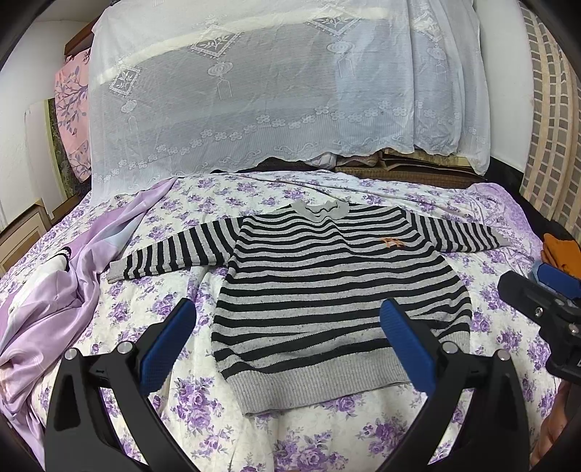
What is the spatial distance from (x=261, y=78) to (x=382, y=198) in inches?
23.52

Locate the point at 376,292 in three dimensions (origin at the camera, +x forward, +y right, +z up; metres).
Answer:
(0.320, 0.135, -0.082)

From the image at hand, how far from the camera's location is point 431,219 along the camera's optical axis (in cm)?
49.7

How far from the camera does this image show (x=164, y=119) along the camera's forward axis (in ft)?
2.371

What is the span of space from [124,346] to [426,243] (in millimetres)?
493

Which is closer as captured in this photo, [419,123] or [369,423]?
[369,423]

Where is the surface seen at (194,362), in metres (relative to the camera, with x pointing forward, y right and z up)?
(0.235, -0.119, -0.156)

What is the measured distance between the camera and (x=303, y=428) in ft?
0.553

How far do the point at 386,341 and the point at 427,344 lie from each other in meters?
0.192

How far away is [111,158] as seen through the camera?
2.466 feet

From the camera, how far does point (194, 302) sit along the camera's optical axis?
1.057 ft

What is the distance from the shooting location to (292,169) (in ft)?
2.768

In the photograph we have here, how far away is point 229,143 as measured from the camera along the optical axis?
0.802 metres

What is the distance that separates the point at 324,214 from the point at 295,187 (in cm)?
18.8

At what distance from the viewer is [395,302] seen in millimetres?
100

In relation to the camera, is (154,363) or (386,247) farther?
(386,247)

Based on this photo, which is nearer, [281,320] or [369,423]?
[369,423]

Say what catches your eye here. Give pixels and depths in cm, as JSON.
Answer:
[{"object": "black-and-grey striped knitted sweater", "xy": [326, 291], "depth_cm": 33.4}]
